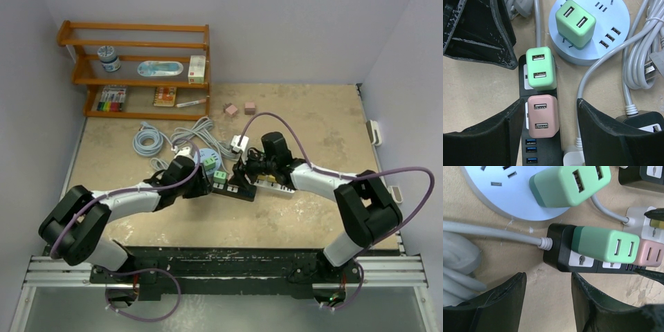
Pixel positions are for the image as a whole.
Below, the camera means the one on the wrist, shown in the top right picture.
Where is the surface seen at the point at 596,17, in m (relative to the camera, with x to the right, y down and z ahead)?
(0.058, -0.088, 0.201)

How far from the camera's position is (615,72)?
216mm

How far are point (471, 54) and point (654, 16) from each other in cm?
22.2

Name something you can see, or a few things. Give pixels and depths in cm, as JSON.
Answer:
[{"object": "pink plug", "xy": [543, 115], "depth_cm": 14.0}, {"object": "black power strip", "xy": [548, 152], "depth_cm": 17.6}]

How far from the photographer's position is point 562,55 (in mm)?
212

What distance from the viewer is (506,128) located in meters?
0.09

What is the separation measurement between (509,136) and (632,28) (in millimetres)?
220

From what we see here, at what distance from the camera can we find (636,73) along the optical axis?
18.1cm

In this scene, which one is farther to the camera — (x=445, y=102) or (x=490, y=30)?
(x=445, y=102)

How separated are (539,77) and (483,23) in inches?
2.78

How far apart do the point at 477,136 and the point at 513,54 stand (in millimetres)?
128

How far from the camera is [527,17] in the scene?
24.3 centimetres

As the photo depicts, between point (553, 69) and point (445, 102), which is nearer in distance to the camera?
point (553, 69)

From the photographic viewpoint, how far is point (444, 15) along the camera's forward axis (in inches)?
4.41

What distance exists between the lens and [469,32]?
0.14 meters

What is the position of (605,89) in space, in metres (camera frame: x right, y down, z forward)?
(0.074, 0.009, 0.213)

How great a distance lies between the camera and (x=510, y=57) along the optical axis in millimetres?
173

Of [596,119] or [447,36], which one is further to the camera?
[447,36]
